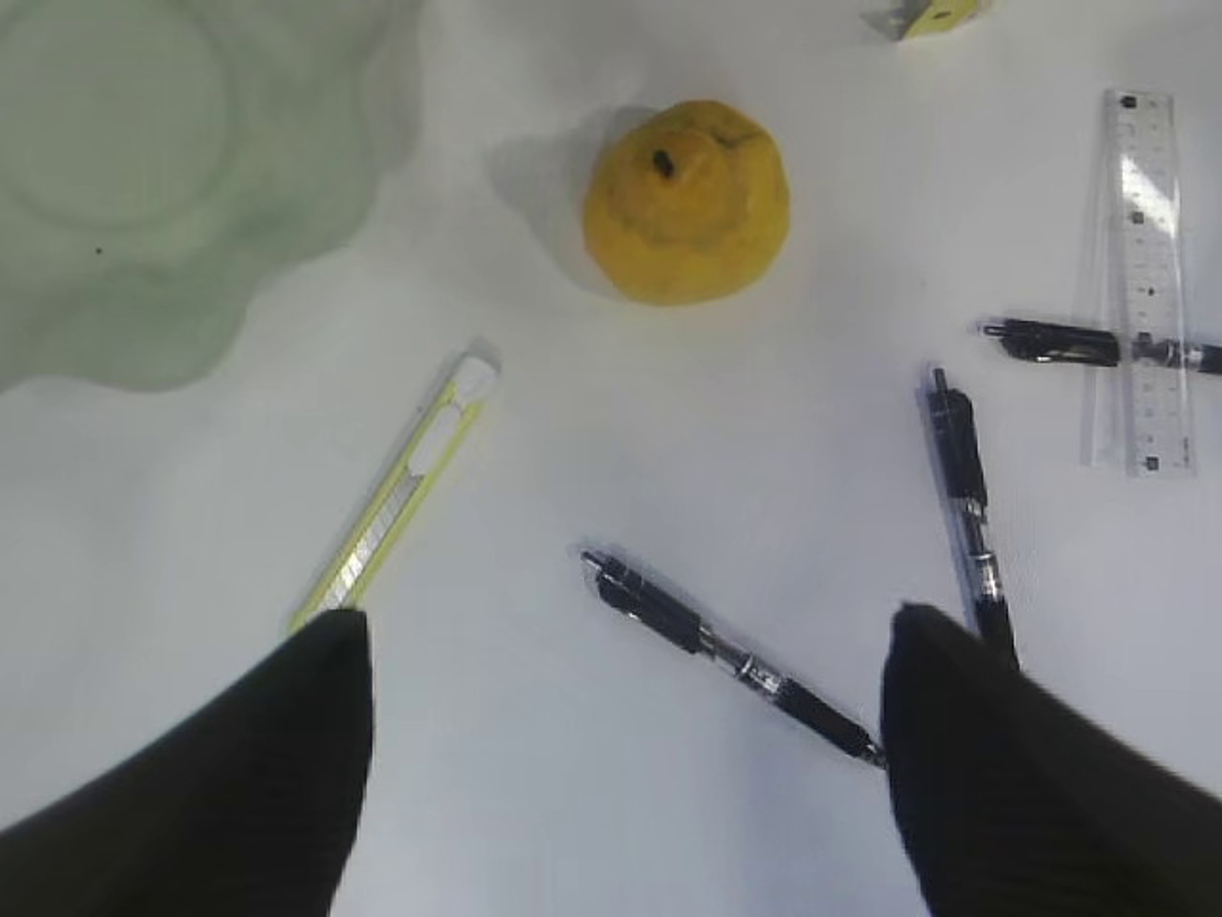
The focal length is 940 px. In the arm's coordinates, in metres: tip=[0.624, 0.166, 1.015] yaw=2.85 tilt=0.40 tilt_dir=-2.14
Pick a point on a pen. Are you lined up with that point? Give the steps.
Pen: at (625, 591)
Spot straight below the gripper: (548, 523)
Error right in the image ≈ 0.029 m
Error up in the image ≈ -0.024 m
Image right, in the arm's axes = (cos(yaw), sin(yaw)) = (cos(2.85), sin(2.85)) = (-0.958, 0.287)
Image up, in the arm's axes = (-sin(yaw), cos(yaw)) = (-0.287, -0.958)
Move = error right × image right + error up × image up = 0.029 × (-0.958, 0.287) + (-0.024) × (-0.287, -0.958) = (-0.021, 0.031) m
Target = tip + move = (0.624, 0.166) + (-0.021, 0.031) = (0.603, 0.197) m
Distance to move = √((-0.021)² + 0.031²) = 0.037 m
Lined up (within 0.02 m)? 0.037 ≥ 0.02, so no
